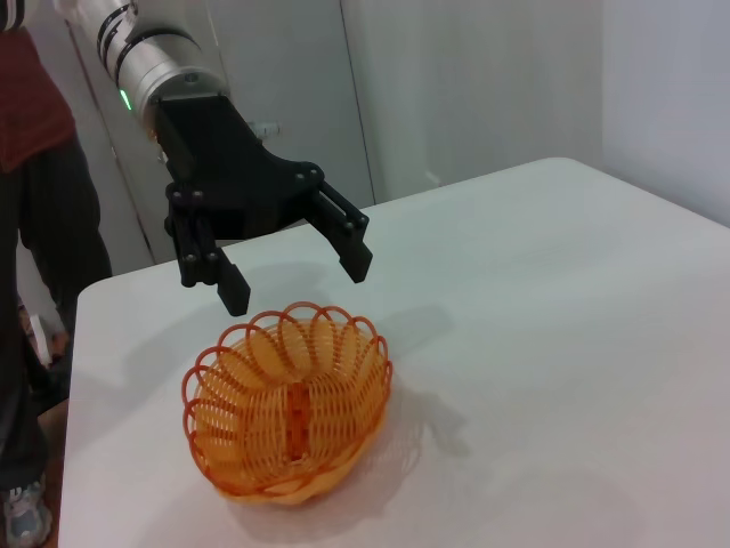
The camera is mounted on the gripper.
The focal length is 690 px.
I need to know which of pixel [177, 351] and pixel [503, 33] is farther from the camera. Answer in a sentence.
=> It would be pixel [503, 33].
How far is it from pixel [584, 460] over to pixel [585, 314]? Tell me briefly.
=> Close to 16.0 cm.
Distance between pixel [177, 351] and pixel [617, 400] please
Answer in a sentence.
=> The distance is about 33.8 cm.
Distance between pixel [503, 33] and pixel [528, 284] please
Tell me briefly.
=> Estimated: 58.6 cm.
